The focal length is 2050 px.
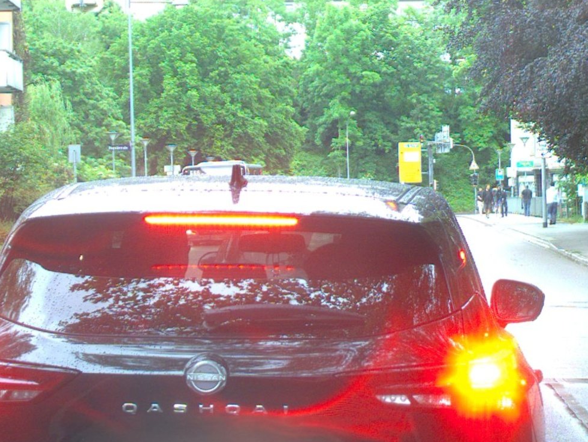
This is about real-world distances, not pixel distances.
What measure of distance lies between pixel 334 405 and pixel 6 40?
6414 centimetres

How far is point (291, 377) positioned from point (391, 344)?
0.31 m

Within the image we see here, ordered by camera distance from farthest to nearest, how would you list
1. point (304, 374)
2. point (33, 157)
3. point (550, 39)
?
1. point (33, 157)
2. point (550, 39)
3. point (304, 374)

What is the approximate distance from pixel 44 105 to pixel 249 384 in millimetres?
71029

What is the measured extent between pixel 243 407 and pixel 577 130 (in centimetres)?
5720

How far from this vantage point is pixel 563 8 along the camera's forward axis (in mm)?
58303

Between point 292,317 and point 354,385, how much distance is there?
0.23 meters

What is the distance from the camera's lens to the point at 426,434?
508cm

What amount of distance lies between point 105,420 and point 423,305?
0.85 metres

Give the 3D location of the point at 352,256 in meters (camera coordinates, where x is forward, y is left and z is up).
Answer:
(5.17, -0.15, -0.09)

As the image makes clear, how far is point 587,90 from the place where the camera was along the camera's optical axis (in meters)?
54.6

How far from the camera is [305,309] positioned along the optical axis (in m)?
5.19

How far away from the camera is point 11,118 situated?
68316 millimetres

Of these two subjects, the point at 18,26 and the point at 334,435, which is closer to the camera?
the point at 334,435

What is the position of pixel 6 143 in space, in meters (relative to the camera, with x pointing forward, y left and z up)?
(64.63, 8.96, 2.38)

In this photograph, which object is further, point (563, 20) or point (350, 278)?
point (563, 20)

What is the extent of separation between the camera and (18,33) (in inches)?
2689

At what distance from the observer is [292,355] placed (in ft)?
17.0

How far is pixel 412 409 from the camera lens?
5.17 m

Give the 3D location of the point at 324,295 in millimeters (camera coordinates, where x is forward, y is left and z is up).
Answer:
(5225, -77, -188)

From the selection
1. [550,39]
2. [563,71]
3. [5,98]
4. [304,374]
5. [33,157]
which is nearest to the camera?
[304,374]

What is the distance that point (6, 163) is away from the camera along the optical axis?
6608 centimetres
